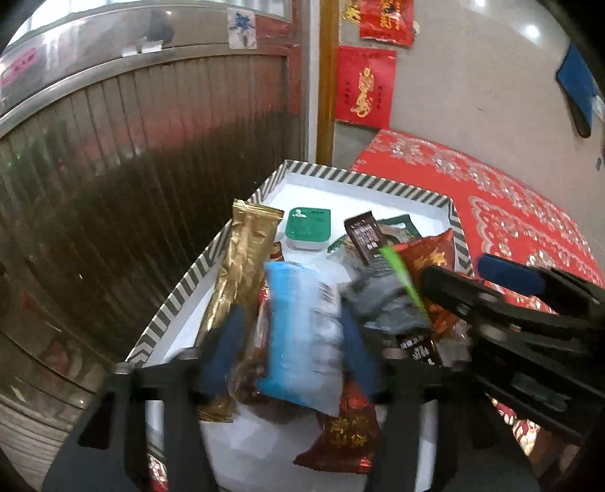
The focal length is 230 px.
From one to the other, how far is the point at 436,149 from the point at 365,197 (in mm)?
417

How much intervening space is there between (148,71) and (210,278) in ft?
0.89

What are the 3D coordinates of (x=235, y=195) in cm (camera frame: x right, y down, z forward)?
(-11.6, -11.0, 47.3)

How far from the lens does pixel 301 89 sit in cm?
53.0

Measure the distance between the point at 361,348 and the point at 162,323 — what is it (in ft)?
0.43

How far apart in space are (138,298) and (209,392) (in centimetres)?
33.2

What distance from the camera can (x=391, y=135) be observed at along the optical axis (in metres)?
0.54

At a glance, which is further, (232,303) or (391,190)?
(391,190)

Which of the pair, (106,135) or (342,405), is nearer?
(342,405)

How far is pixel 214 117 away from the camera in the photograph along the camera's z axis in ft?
1.09

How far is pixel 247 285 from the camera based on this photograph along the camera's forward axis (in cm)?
15.9

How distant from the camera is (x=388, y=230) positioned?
19.1 centimetres

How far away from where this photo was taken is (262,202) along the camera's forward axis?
256 mm

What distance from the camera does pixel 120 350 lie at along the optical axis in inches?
11.54

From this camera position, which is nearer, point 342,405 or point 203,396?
point 203,396

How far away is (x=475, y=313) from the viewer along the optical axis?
0.243 feet

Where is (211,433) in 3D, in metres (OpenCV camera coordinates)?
(-0.051, 0.119, 0.109)
